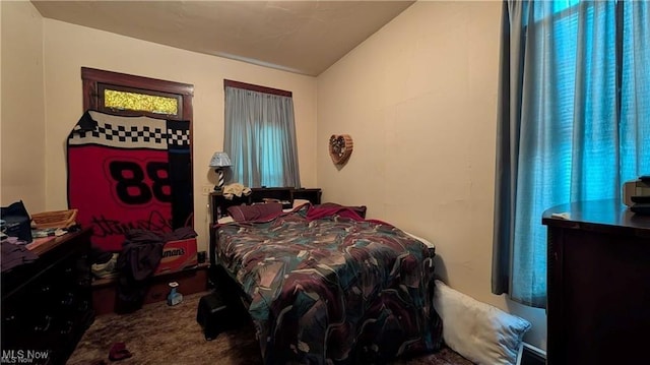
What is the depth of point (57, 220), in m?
1.969
